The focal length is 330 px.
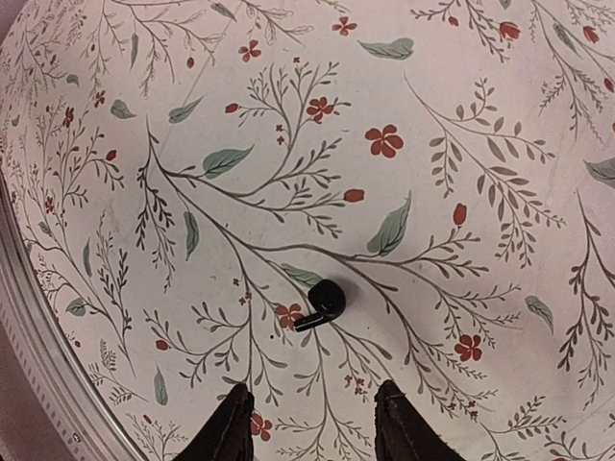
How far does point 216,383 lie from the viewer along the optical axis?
171 millimetres

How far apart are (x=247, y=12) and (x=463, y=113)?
5.39 inches

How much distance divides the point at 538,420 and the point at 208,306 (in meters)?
0.19

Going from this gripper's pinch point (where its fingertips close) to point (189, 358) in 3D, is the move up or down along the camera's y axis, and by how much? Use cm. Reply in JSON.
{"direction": "down", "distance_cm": 2.5}

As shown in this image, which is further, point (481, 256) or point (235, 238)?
point (235, 238)

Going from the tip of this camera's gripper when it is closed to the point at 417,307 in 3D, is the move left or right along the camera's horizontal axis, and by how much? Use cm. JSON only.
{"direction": "right", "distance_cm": 4.8}

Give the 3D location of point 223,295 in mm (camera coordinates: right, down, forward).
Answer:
(-46, 36, 169)

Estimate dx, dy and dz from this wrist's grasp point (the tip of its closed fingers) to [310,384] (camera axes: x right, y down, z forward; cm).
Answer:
(0.0, 2.8, 6.2)

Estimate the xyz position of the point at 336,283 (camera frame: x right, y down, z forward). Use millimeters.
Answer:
(13, 26, 151)

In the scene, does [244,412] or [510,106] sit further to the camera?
[510,106]

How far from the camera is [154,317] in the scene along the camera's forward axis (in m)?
0.18

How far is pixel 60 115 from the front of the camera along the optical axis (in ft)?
0.72

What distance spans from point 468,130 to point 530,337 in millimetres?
102

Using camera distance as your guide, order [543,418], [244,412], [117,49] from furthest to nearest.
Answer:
1. [117,49]
2. [543,418]
3. [244,412]

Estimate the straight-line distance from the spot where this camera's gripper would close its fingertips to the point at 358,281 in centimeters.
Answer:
6.5

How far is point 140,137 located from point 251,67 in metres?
0.09

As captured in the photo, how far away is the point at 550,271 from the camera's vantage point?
0.12 meters

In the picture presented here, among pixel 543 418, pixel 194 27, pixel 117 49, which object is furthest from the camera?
pixel 117 49

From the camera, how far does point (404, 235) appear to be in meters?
0.14

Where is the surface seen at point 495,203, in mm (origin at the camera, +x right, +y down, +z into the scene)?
(83, -11, 130)

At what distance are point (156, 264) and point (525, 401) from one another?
219 millimetres

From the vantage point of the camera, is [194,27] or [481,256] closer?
[481,256]

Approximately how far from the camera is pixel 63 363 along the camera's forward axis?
0.22 m

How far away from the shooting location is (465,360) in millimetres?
133

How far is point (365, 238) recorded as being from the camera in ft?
0.48

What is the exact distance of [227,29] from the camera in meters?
0.17

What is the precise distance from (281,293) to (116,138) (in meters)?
0.16
